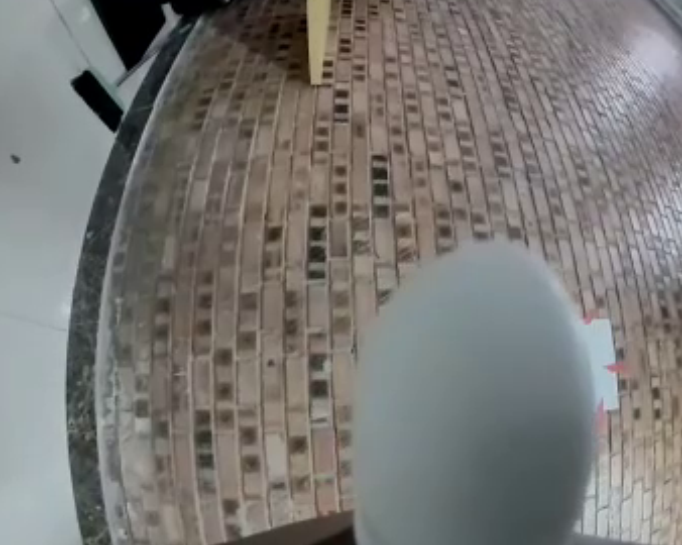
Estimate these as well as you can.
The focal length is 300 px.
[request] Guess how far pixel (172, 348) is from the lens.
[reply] 0.764 m.
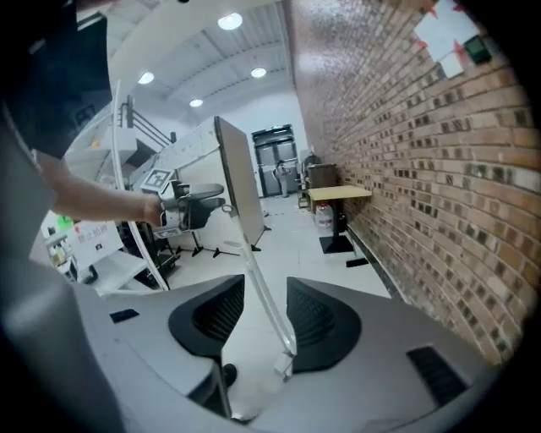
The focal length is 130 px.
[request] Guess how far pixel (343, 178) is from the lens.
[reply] 1.797 m.
